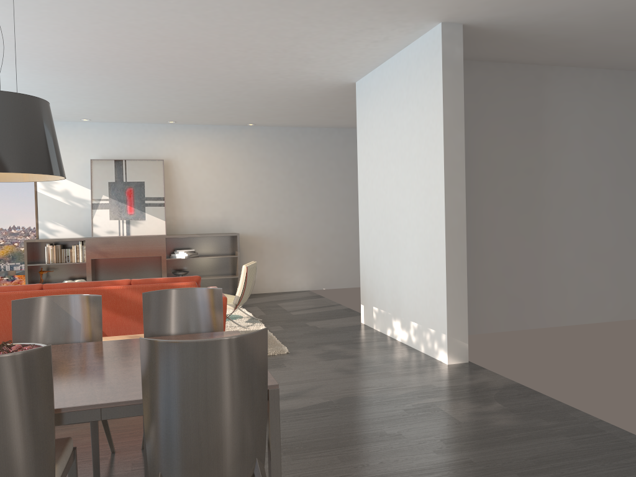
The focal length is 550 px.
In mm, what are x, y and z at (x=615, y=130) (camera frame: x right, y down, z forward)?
(3713, -1294, 6882)

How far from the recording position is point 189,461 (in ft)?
6.59

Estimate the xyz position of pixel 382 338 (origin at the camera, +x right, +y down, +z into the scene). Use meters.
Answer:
(0.73, 1.20, 6.26)

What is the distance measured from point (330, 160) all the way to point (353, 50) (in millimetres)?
4969

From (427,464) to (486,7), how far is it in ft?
12.1

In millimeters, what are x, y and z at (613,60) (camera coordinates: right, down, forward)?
(3460, -2024, 6440)

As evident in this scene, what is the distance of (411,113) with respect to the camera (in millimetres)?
5664

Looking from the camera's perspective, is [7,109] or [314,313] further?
[314,313]

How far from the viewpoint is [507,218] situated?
647cm

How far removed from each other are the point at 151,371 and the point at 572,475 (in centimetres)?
228

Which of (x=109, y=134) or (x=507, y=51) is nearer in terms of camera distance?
(x=507, y=51)

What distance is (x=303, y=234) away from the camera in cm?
1062

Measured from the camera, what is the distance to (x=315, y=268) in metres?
10.7

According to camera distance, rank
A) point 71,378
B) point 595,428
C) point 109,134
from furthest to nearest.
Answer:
point 109,134
point 595,428
point 71,378

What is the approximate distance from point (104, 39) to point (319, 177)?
19.2ft

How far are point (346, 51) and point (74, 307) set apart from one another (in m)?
3.91

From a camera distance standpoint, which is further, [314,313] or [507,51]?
[314,313]

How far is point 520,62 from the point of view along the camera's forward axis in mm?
6422

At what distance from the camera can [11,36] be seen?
5.12 metres

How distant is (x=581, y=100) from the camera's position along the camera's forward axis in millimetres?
6729

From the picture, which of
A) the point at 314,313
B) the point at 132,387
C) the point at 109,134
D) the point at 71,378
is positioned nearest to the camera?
the point at 132,387

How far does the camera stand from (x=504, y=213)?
6454 millimetres

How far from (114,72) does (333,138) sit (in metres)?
5.08
